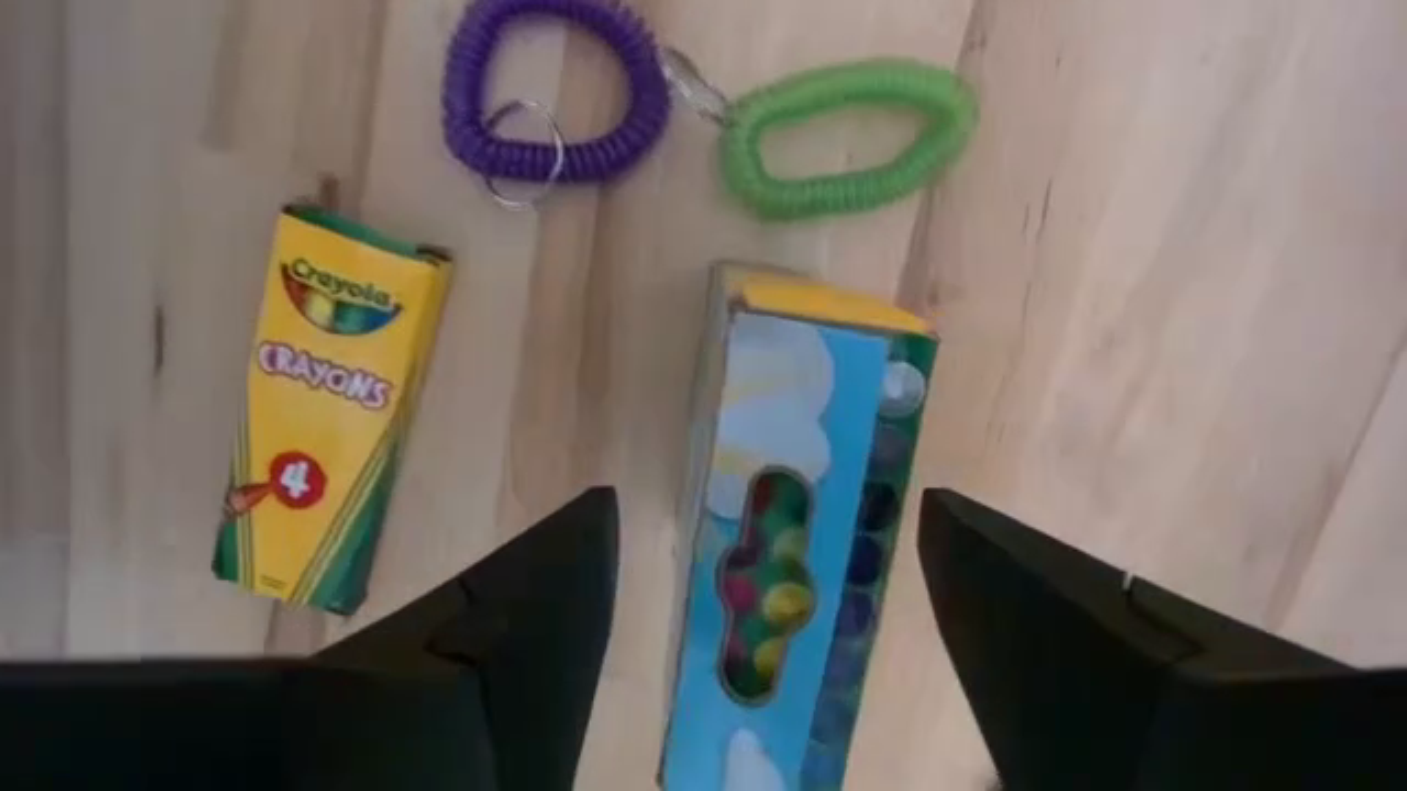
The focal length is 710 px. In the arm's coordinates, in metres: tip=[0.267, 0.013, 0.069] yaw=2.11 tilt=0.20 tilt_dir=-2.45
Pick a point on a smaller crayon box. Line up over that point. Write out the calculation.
Smaller crayon box: pixel (330, 407)
Spot straight below the gripper: (775, 526)
Offset right in the image: about -0.103 m
Offset up in the image: about 0.008 m
Image right, in the arm's axes = (cos(yaw), sin(yaw)) = (cos(2.11), sin(2.11)) = (-0.513, 0.858)
Image up, in the arm's axes = (-sin(yaw), cos(yaw)) = (-0.858, -0.513)
Move = offset right * image right + offset up * image up = -0.103 * (-0.513, 0.858) + 0.008 * (-0.858, -0.513) = (0.046, -0.092) m
New position = tip + move = (0.267, 0.013) + (0.046, -0.092) = (0.313, -0.079) m
Length of the move = sqrt(0.046^2 + (-0.092)^2) = 0.103 m
Lined up before moving (within 0.02 m)? 0.103 >= 0.02, so no
